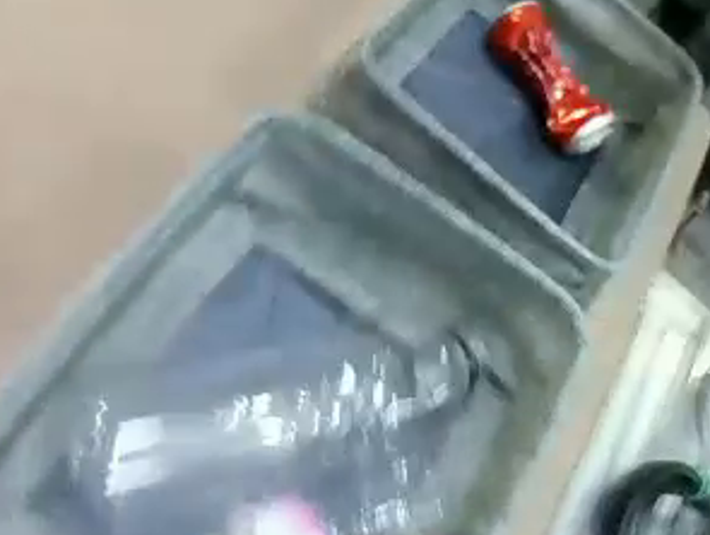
Prompt: Give the depth of the spot at pixel (622, 295) relative to the camera. Answer in mm. Format: JSON
Response: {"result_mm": 648}

Prompt: what is distance between the spot at pixel (622, 295) and the table located at (99, 56)
Answer in mm. Format: JSON
Response: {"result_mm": 420}

Prompt: Estimate depth: the table located at (99, 56). Answer in mm. Format: JSON
Response: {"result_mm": 557}

Prompt: Guess how far the spot at pixel (20, 169) is from the lens. Answer in mm. Format: JSON
Response: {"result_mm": 495}

Prompt: What is the depth value of the spot at pixel (417, 384) (mm)? Format: JSON
Response: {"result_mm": 522}

